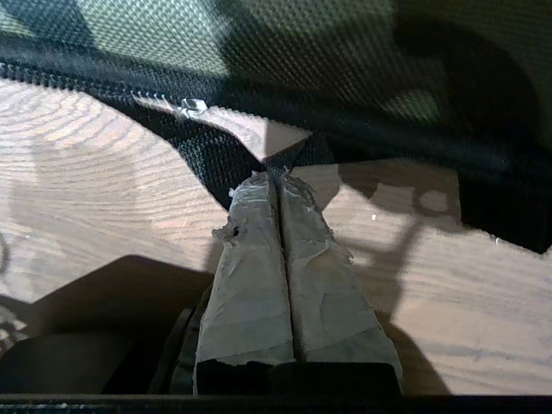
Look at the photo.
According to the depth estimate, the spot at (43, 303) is 42.5 cm from the camera.
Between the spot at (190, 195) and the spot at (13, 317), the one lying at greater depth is the spot at (13, 317).
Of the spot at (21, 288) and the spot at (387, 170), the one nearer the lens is the spot at (387, 170).
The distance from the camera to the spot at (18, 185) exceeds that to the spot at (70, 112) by 4.7 cm.
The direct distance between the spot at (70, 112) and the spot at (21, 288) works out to 25.7 cm.
